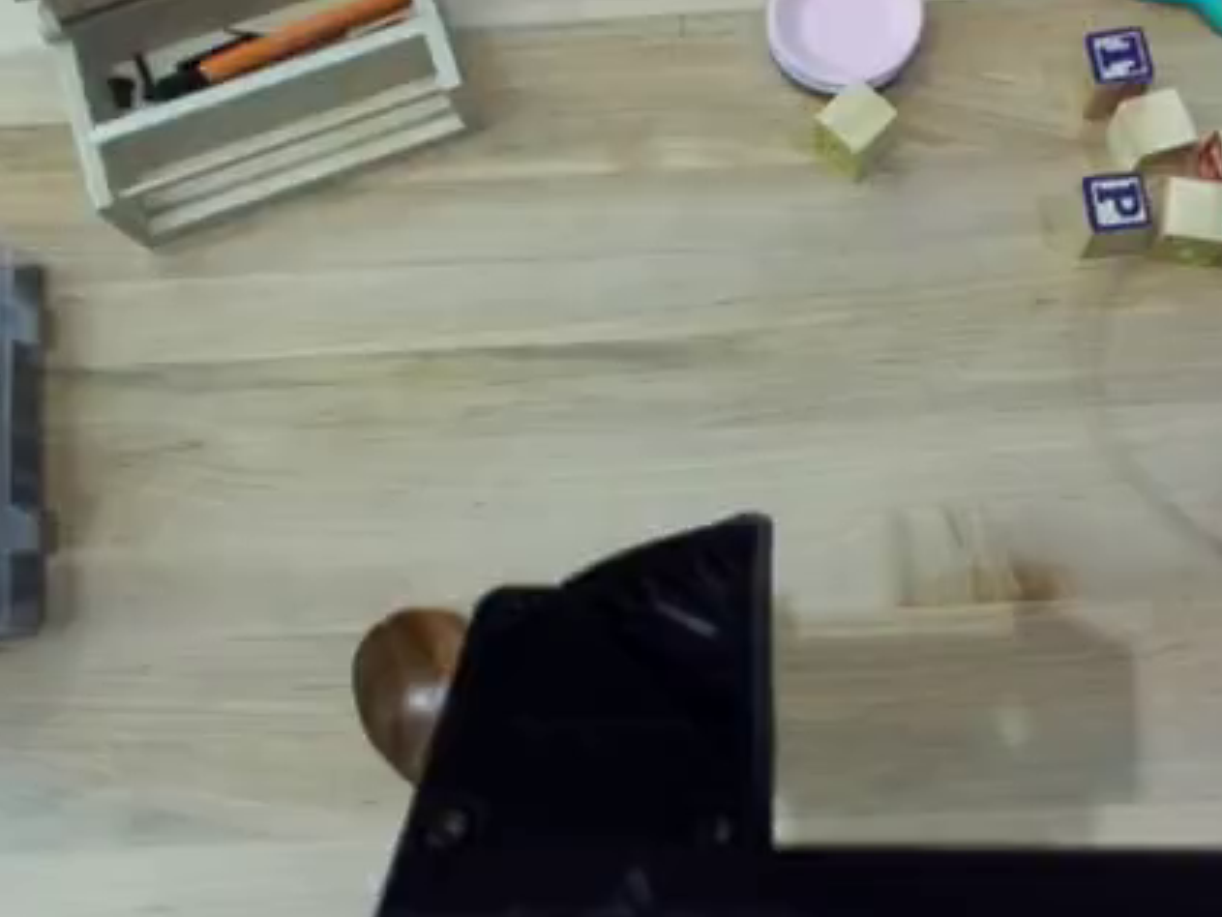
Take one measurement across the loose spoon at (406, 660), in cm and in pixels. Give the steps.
True size ≈ 6.5 cm
Edges: (376, 751), (424, 608)
Size in the image = √((424 − 376)² + (751 − 608)²) = 151 px
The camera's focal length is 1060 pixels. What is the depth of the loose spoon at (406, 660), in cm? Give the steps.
Depth = focal length × true size / size in the image = 1060 × 6.5 / 151 = 45.6 cm
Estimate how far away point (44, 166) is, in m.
0.566
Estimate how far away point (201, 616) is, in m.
0.502
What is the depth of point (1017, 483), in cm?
50.2
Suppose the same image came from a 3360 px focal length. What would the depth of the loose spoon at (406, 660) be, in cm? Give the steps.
Depth = focal length × true size / size in the image = 3360 × 6.5 / 151 = 144.6 cm
